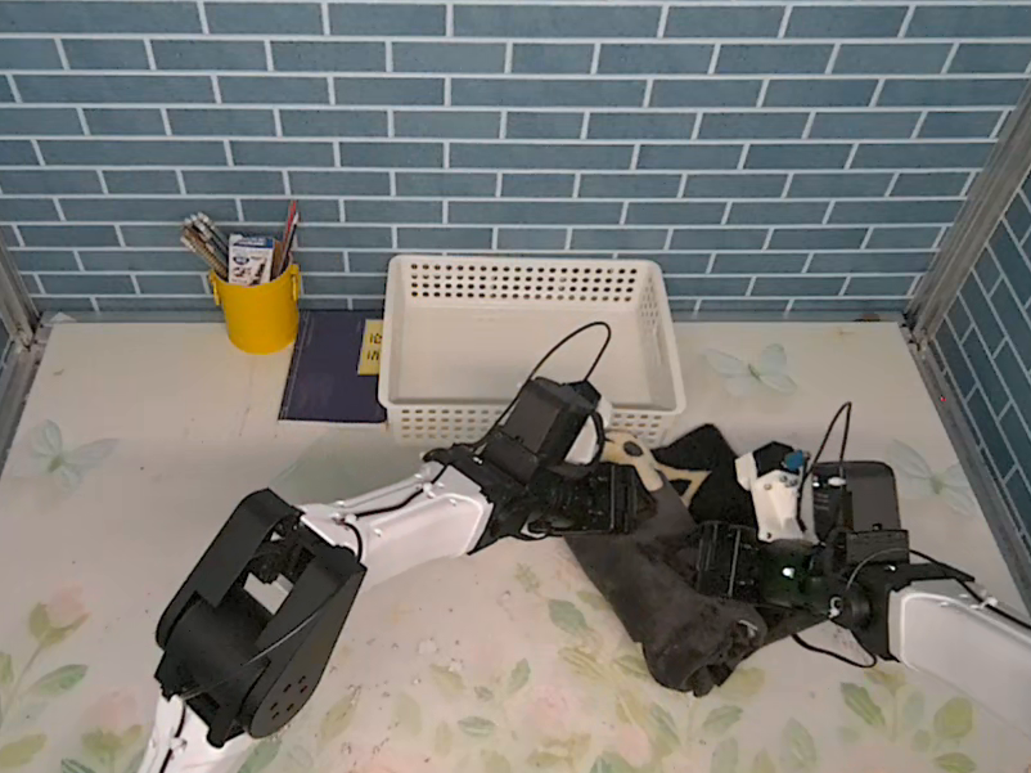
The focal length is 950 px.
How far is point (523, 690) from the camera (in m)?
0.917
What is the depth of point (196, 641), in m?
0.580
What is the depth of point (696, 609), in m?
0.857
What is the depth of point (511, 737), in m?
0.888
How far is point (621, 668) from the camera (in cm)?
93.2
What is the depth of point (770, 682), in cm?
92.2
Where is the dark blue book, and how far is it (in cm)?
(328, 340), 119.7 cm
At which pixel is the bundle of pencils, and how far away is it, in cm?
(197, 232), 107.4 cm
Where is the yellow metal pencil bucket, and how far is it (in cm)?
(260, 318), 116.5 cm
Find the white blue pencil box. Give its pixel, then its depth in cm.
(251, 257), 107.2 cm
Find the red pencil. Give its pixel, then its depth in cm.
(292, 218), 112.9 cm
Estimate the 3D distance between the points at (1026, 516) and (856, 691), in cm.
34.8
